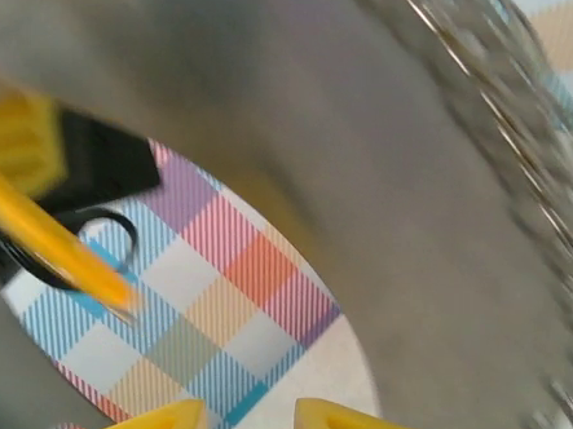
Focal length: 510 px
From the viewpoint of this photo, the point at [188, 372] is 77.8 centimeters away.
From where the picture was taken, the point at [129, 145] is about 14.9 centimeters away.
The distance between the lens and the point at [54, 182] is 12.5 centimeters.
The estimated distance from the point at [221, 230] to the point at [17, 13] is 69.4 centimeters.
From the camera's viewpoint, the farther of the point at [256, 343] and the point at [131, 180] is the point at [256, 343].
